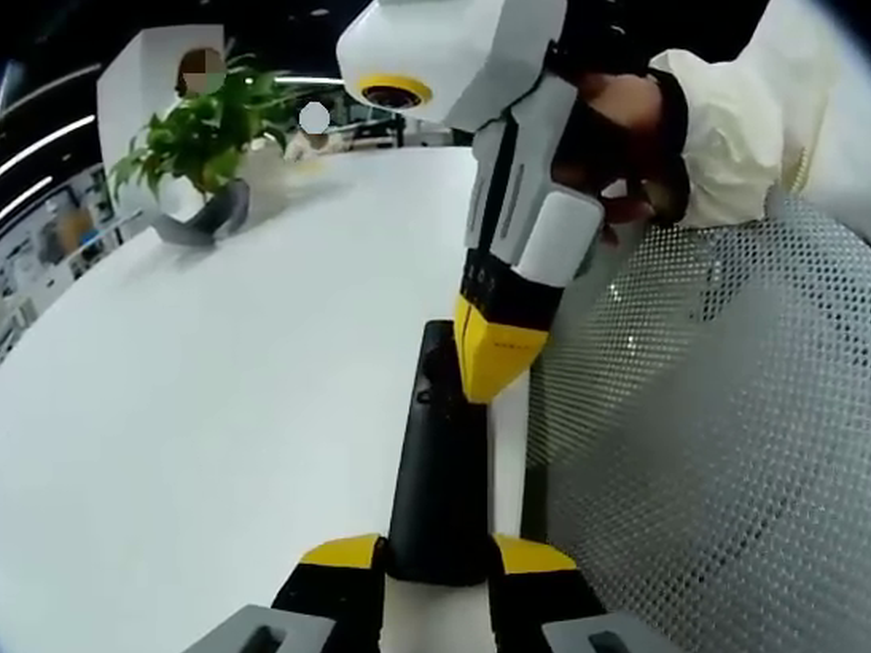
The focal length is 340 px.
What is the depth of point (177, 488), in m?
0.132
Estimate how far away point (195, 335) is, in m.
0.234
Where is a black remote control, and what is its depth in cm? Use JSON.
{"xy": [435, 469], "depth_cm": 13.6}
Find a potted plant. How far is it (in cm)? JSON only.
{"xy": [201, 142], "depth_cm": 34.4}
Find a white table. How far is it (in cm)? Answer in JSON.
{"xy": [201, 421], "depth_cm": 16.7}
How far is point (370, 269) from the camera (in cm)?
29.8
